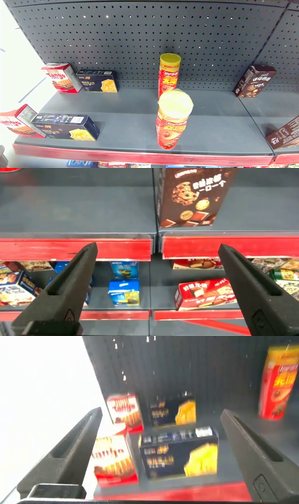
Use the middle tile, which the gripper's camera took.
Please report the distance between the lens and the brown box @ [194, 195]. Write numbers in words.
Two hundred nineteen millimetres.
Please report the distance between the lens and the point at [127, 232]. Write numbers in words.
Two hundred seventy millimetres.
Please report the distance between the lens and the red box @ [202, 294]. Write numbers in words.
Five hundred fifteen millimetres.
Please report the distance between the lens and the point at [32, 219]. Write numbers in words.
Two hundred eighty-five millimetres.
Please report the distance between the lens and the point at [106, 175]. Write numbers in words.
Three hundred seventy-nine millimetres.
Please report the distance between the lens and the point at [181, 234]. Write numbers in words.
Two hundred sixty-two millimetres.
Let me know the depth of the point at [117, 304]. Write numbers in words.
Five hundred seventy-one millimetres.
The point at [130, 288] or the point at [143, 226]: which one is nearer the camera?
The point at [143, 226].
